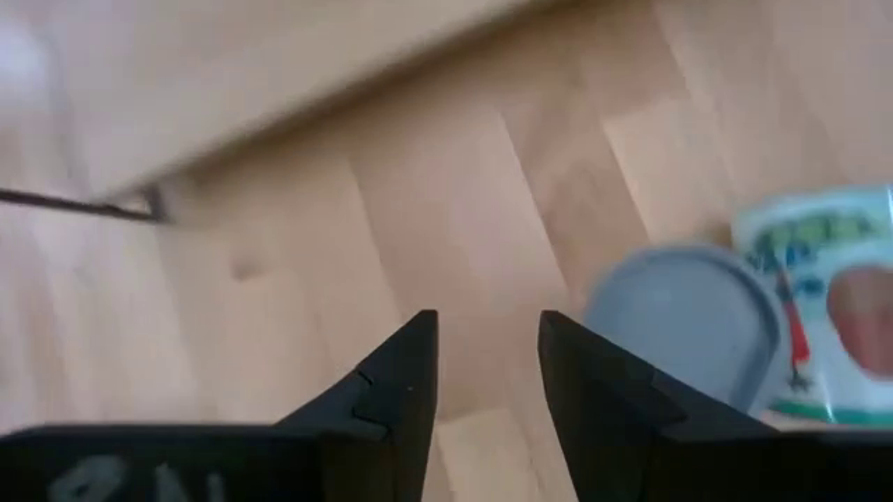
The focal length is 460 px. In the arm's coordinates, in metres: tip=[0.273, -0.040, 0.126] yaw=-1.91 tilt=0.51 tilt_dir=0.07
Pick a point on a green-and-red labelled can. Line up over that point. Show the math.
Green-and-red labelled can: at (830, 307)
Spot straight below the gripper: (522, 315)
Gap right in the picture ≈ 0.116 m
Gap up in the picture ≈ 0.005 m
Picture right, in the arm's axes = (cos(yaw), sin(yaw)) = (cos(-1.91), sin(-1.91)) = (-0.333, -0.943)
Picture up, in the arm's axes = (-sin(yaw), cos(yaw)) = (0.943, -0.333)
Move = gap right · picture right + gap up · picture up = 0.116 · (-0.333, -0.943) + 0.005 · (0.943, -0.333) = (-0.034, -0.111) m
Goal = tip + move = (0.273, -0.040) + (-0.034, -0.111) = (0.239, -0.151) m
Length of the move = √((-0.034)² + (-0.111)²) = 0.116 m
Lined up to begin with (within 0.02 m)? 0.116 ≥ 0.02, so no
